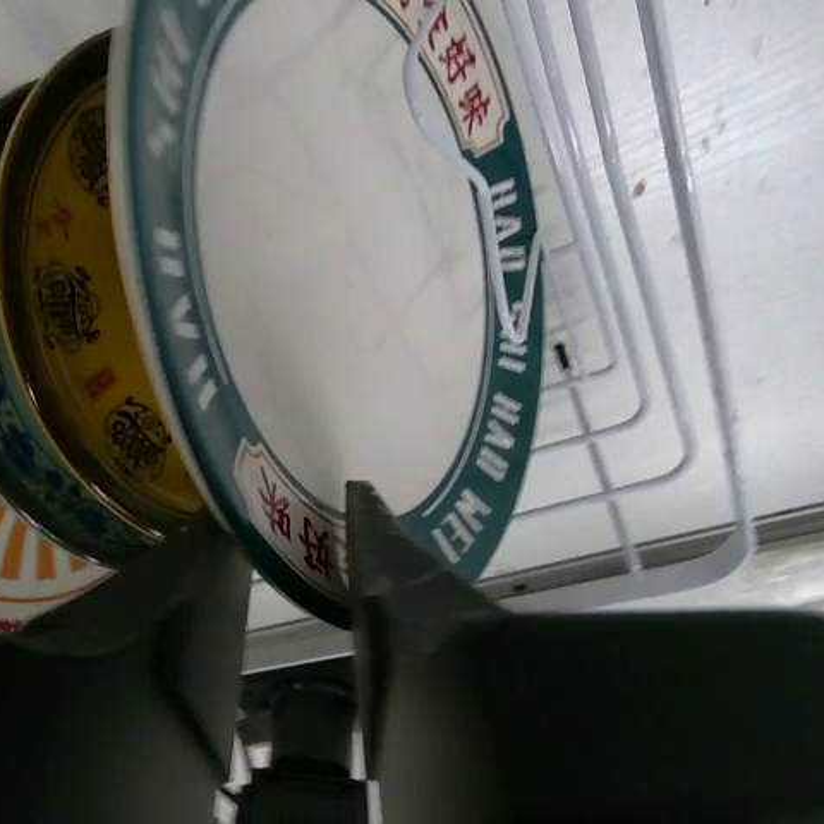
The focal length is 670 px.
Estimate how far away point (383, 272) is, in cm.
18.1
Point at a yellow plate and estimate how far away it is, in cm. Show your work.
Location: (67, 327)
Edges: (36, 89), (120, 515)
Apparent size = sqrt((120 - 36)^2 + (515 - 89)^2) = 434 px
True size: about 10.6 cm
Distance from the camera = focal length * true size / apparent size = 670 * 10.6 / 434 = 16.4 cm
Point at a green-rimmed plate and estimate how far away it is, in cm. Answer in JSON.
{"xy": [301, 239], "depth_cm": 15.3}
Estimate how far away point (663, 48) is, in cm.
21.7
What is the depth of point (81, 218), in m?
0.171
